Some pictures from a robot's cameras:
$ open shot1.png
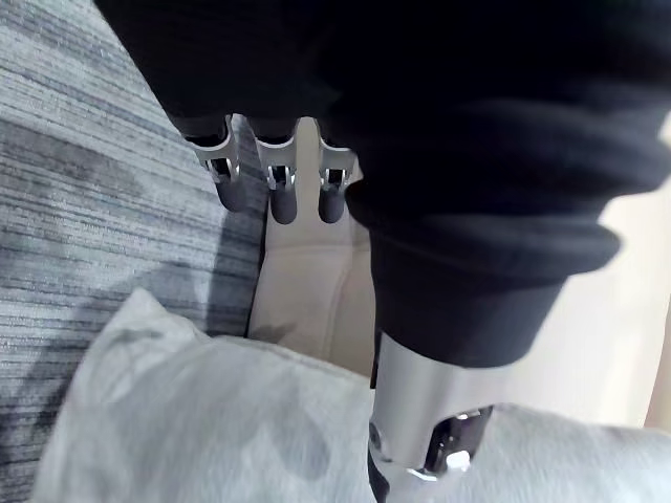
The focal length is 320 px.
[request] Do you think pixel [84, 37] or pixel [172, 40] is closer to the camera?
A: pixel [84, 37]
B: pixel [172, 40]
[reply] B
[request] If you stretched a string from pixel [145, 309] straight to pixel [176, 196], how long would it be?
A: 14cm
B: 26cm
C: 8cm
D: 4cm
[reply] A
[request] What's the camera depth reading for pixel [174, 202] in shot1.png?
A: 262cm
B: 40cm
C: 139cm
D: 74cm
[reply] B
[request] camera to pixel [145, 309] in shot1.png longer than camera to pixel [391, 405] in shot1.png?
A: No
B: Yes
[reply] B
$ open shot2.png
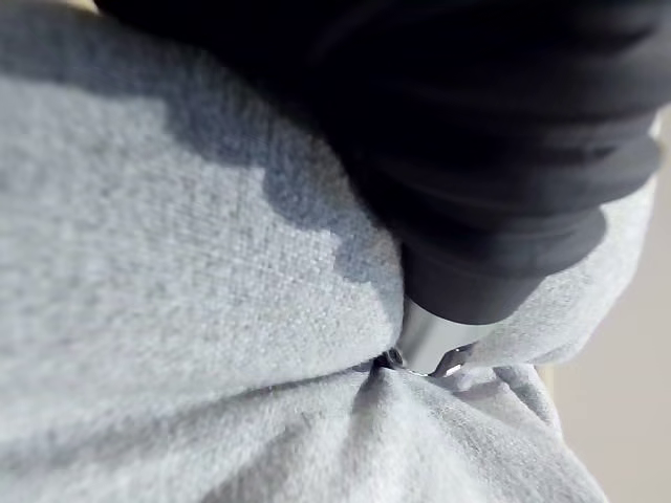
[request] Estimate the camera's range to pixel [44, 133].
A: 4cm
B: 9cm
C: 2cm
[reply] A
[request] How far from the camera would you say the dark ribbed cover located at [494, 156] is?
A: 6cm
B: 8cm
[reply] A
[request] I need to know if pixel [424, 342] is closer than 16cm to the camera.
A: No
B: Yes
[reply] B
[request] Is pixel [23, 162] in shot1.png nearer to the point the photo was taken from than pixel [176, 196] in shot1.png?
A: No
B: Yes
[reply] B
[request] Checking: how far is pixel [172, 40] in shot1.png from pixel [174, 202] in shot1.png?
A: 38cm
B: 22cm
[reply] A
